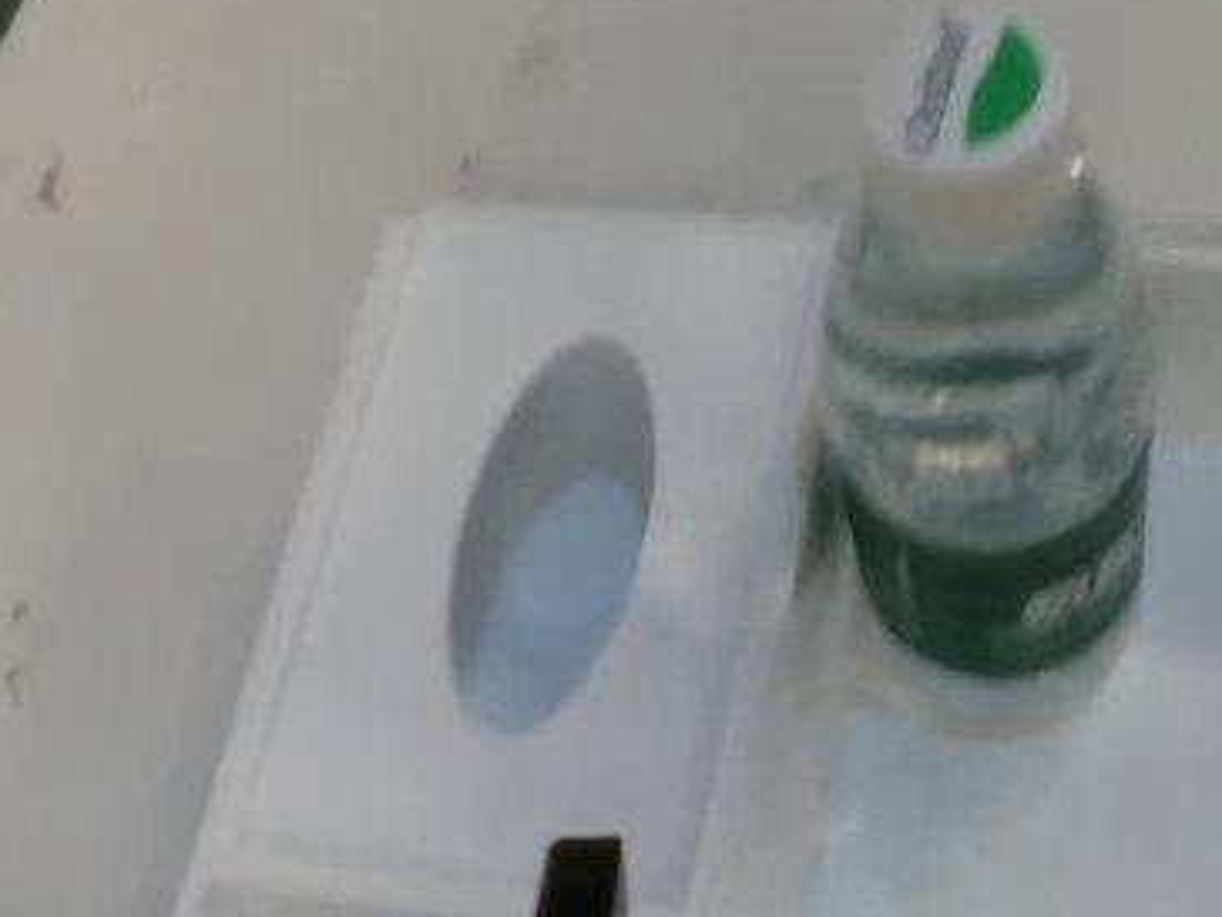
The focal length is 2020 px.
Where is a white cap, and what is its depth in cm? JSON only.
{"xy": [975, 152], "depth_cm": 29.5}
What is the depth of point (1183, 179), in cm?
51.6
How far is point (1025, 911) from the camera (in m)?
0.437
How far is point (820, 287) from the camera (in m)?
0.429
